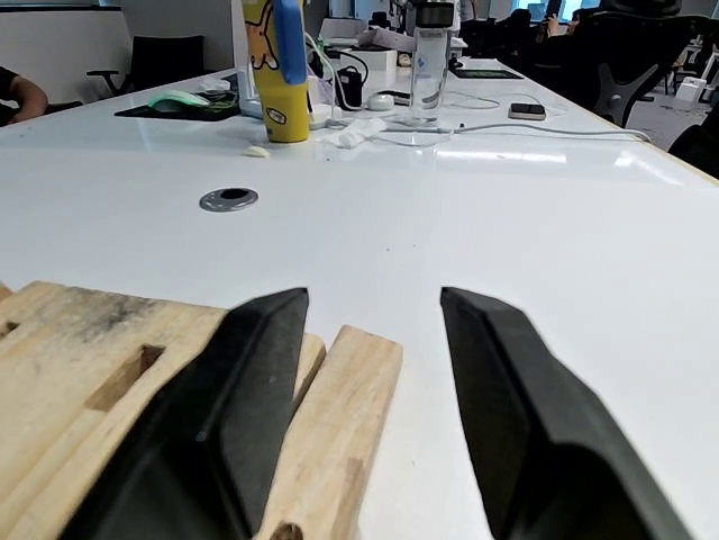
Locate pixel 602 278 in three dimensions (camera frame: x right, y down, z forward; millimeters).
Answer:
(179, -7, 257)

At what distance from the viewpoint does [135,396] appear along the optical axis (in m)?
0.143

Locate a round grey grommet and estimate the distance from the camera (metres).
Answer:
[228,199], 0.362 metres

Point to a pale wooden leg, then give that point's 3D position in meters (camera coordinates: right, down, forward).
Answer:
[343,417], at (-0.008, 0.052, 0.136)

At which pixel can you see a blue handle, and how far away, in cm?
(291, 45), 46.4 cm

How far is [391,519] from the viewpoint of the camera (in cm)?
13.0

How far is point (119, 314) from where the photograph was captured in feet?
0.596

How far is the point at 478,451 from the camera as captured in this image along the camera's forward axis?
7.2 cm

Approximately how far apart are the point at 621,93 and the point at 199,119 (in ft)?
5.372

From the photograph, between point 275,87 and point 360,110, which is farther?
point 360,110

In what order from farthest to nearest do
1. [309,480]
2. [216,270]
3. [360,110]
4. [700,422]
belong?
[360,110] > [216,270] > [700,422] > [309,480]

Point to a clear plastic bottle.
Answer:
[430, 68]

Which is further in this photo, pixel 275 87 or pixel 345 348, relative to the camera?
pixel 275 87

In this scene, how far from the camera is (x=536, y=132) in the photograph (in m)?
0.613

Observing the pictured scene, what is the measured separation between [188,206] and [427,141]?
1.277 feet

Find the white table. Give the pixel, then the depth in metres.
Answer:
(585, 225), 0.324 metres

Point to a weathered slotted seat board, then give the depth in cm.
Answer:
(78, 339), 16.7 cm

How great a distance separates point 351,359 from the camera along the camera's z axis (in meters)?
0.161

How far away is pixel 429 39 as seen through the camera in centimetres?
58.2

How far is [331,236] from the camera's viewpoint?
306mm

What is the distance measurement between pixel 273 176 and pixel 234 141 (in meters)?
0.195

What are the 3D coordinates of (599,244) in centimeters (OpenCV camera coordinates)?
(20.4, -3.8, 29.7)

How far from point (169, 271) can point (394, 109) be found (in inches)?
26.69
